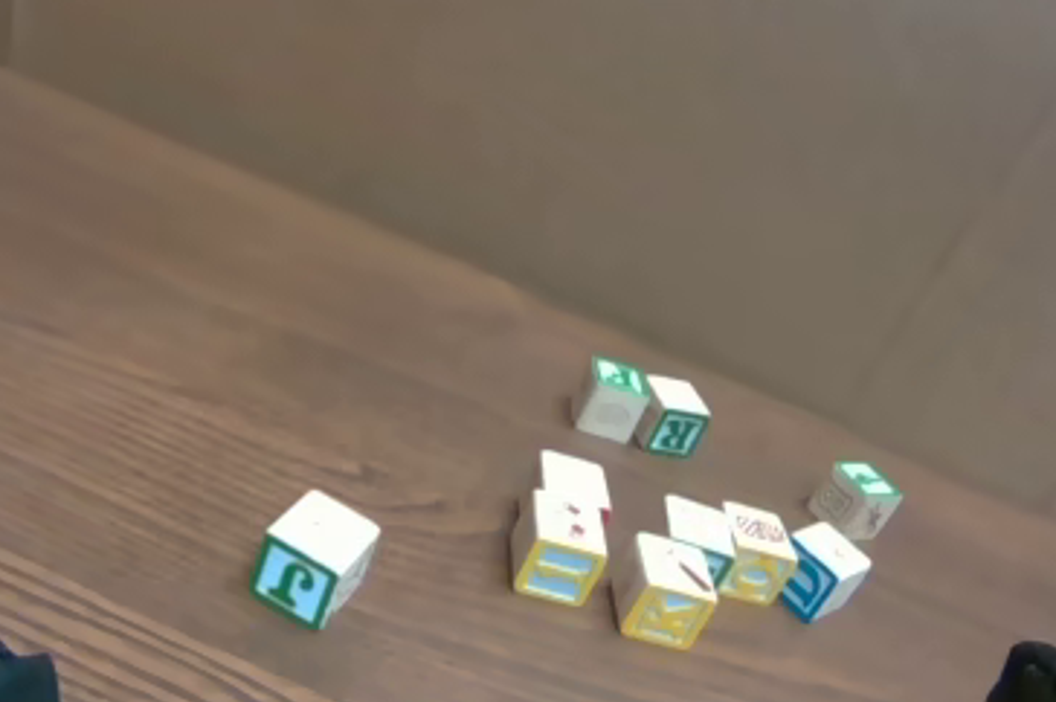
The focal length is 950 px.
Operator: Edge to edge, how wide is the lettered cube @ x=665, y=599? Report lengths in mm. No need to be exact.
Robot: About 41 millimeters.
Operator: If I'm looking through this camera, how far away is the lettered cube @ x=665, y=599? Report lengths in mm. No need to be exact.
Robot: About 365 millimeters.
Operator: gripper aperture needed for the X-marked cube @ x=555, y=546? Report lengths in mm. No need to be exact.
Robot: About 38 millimeters.
